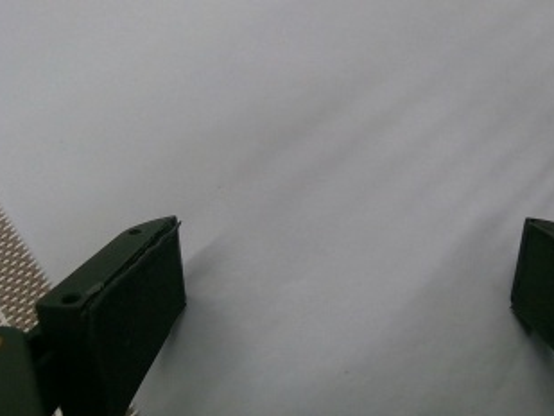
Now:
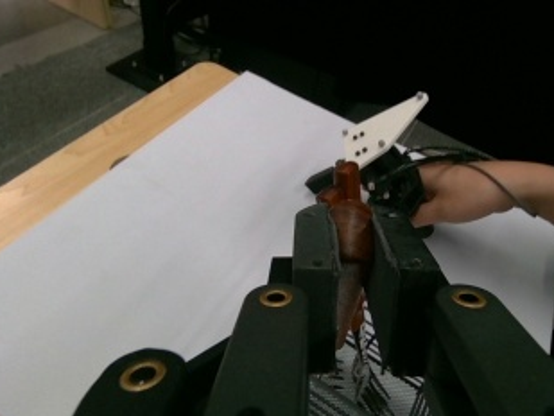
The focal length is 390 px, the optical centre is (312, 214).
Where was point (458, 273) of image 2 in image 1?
out of view
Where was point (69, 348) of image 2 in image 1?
[132, 69]
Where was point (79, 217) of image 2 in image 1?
out of view
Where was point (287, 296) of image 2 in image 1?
on the gripper
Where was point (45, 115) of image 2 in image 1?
out of view
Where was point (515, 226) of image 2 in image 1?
out of view
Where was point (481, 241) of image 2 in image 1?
out of view
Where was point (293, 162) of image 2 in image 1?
out of view
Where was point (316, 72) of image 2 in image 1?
out of view
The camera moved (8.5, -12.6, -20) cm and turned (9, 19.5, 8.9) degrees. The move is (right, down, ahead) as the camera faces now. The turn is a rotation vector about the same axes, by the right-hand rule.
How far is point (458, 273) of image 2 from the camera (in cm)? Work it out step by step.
Same point in image 1: out of view, so can't triangulate
Depth by eye ≈ 43.4 cm
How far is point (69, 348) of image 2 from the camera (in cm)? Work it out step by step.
Same point in image 1: (132, 69)
Lens distortion: small
Corrected for the turn = (132, 69) rotated by (-9, -19.5, -8.9) degrees = (-76, 154)
Disparity in y = 154 - 348 = -194 px
Pixels from centre = 154 - 214 = -60 px
Depth = (focal length × move down - pixels from centre × move ahead) / disparity = (390 × (-12.6) - (-60) × (-20)) / (-194) = (-4914 - 1200) / (-194) = -6114 / (-194) = 31.5 cm
